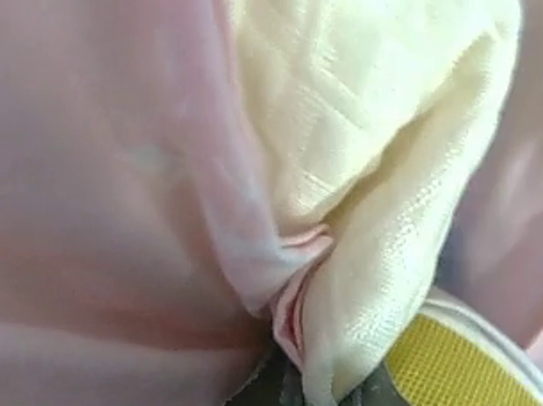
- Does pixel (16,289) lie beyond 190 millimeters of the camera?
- No.
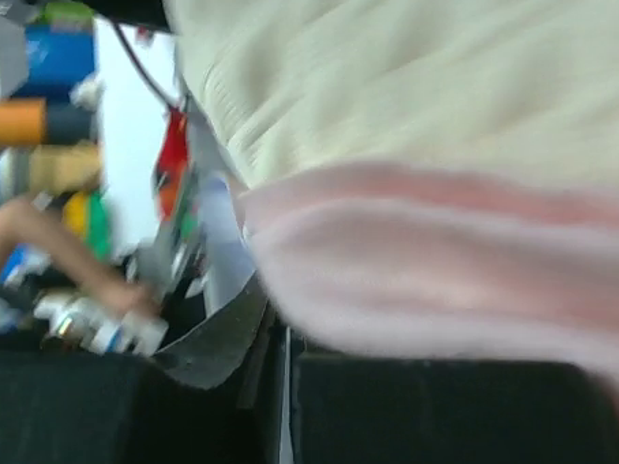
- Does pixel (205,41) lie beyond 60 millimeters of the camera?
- Yes.
